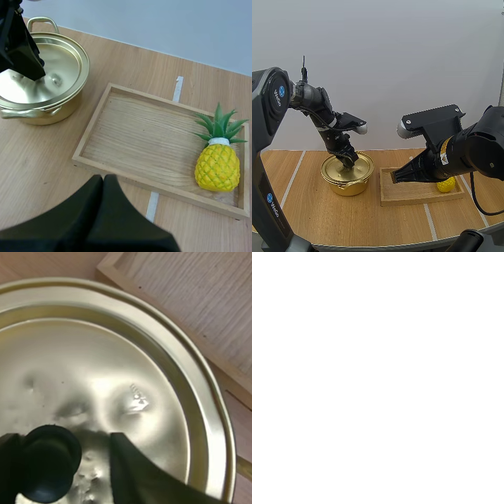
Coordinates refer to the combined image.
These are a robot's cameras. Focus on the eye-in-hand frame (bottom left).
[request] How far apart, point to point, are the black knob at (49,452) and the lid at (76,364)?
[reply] around 4.3 centimetres
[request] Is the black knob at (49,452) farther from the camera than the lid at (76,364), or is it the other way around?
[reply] the lid
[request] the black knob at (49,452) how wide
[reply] around 2.4 centimetres
